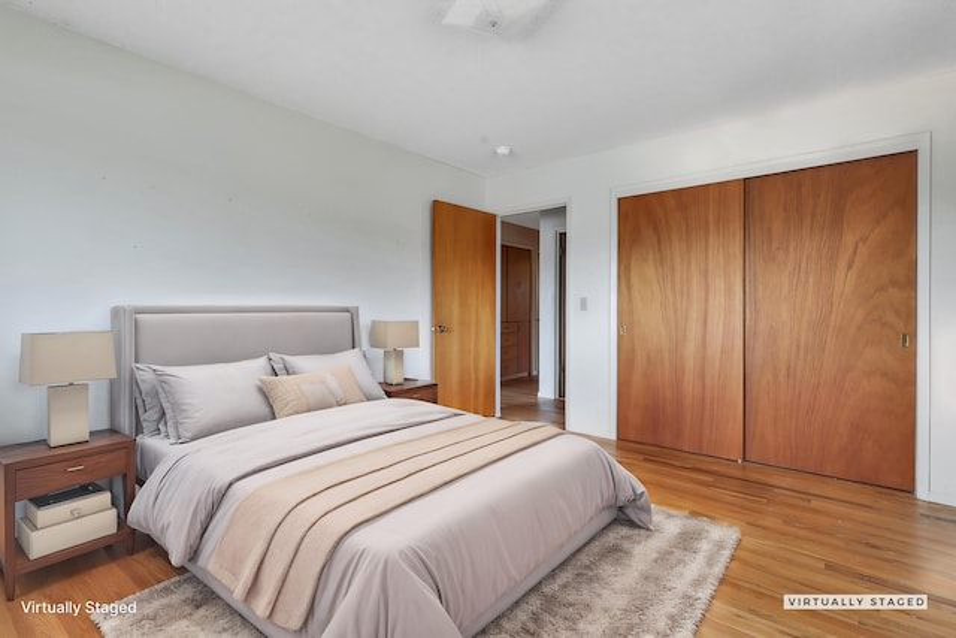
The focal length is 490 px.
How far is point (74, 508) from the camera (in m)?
2.146
